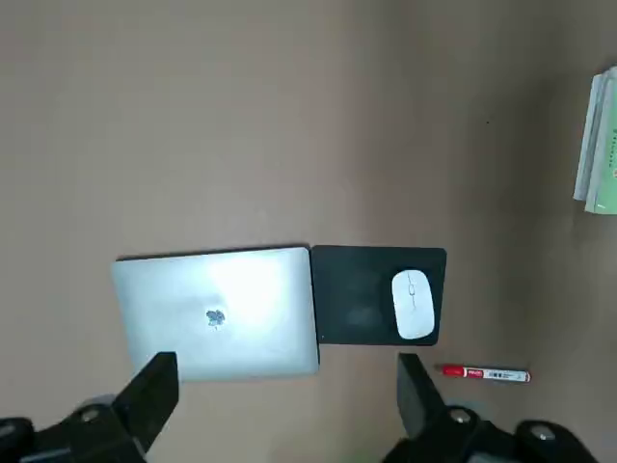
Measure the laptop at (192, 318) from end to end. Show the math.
Actual span ≈ 30.6 cm
Edge pixels: (124, 323), (313, 310)
Apparent span = √((313 - 124)² + (323 - 310)²) = 189 px
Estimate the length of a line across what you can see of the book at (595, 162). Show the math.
Actual span ≈ 18.8 cm
Edge pixels: (595, 76), (595, 212)
Apparent span = 212 - 76 = 136 px
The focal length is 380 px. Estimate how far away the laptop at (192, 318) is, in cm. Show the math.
Depth = focal length · actual span / apparent span = 380 · 30.6 / 189 = 61.5 cm
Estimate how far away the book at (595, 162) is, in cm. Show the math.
Depth = focal length · actual span / apparent span = 380 · 18.8 / 136 = 52.5 cm
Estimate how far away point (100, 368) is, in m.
0.623
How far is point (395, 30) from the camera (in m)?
0.507
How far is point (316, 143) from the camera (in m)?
0.541
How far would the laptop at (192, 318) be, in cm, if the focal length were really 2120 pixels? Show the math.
Depth = focal length · actual span / apparent span = 2120 · 30.6 / 189 = 343.2 cm
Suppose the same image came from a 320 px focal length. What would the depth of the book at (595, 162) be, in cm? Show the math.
Depth = focal length · actual span / apparent span = 320 · 18.8 / 136 = 44.2 cm
